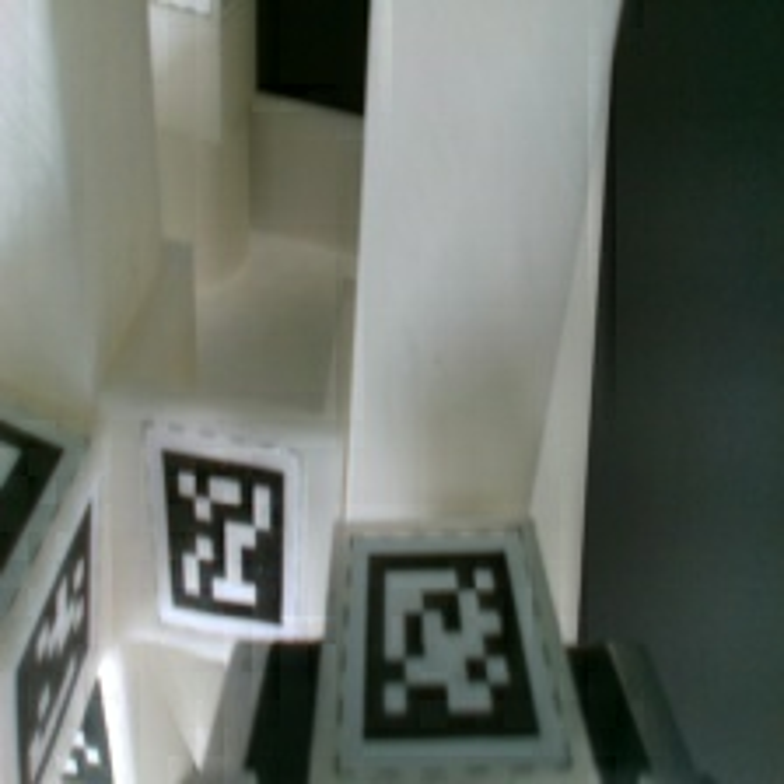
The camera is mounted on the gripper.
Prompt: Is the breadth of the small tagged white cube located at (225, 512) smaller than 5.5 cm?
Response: Yes.

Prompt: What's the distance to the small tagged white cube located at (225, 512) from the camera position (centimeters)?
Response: 9.1 cm.

